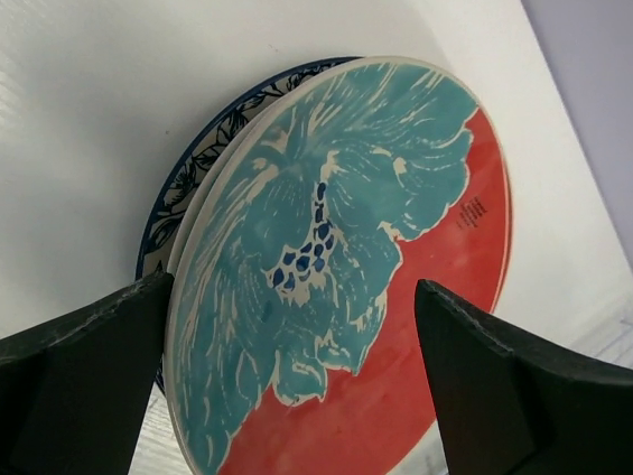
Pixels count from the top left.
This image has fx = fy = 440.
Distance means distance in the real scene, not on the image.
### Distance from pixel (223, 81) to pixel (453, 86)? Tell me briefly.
The Euclidean distance from pixel (453, 86) to pixel (223, 81) measures 107 mm.

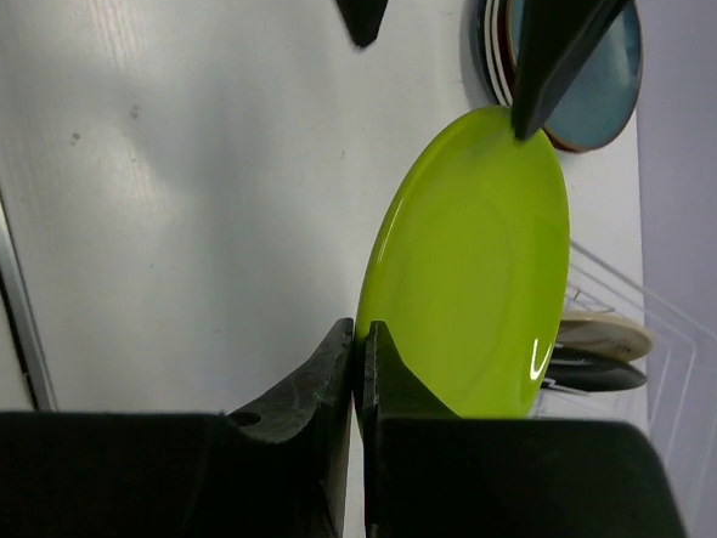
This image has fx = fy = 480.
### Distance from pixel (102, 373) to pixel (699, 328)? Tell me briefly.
The Euclidean distance from pixel (699, 328) to pixel (102, 373) measures 691 mm.

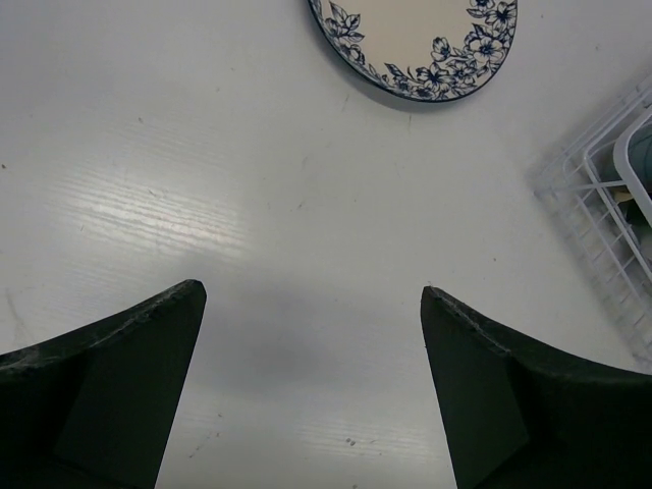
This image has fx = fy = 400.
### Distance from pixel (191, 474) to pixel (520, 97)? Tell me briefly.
The Euclidean distance from pixel (520, 97) to pixel (191, 474) measures 465 mm.

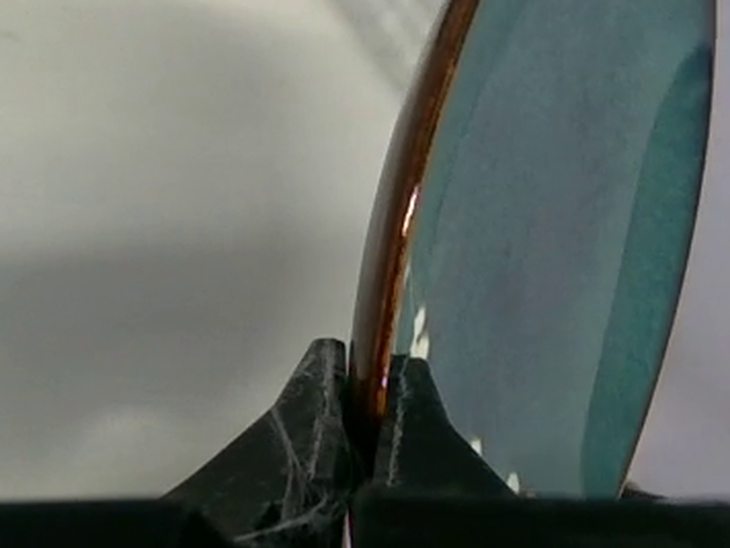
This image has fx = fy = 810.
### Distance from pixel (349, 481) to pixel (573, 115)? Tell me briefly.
The Euclidean distance from pixel (573, 115) to pixel (349, 481) measures 136 mm.

